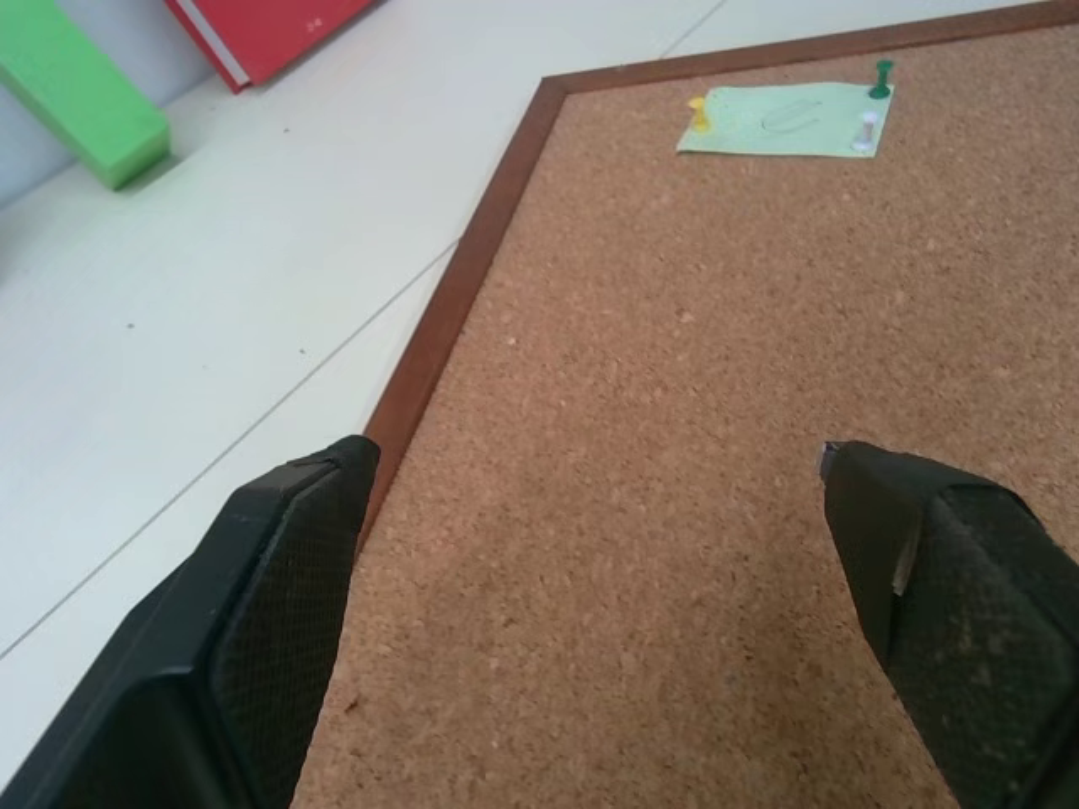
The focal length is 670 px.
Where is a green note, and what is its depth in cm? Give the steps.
Location: (793, 118)
Opposite edges: (704, 115), (885, 121)
Apparent size = sqrt((885 - 704)^2 + (121 - 115)^2) = 181 px
Physical size: about 7.1 cm
Depth = focal length * physical size / apparent size = 670 * 7.1 / 181 = 26.3 cm
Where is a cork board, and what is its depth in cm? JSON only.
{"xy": [601, 610], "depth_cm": 16.0}
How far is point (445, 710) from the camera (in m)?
0.155
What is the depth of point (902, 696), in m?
0.078
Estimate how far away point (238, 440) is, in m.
0.253
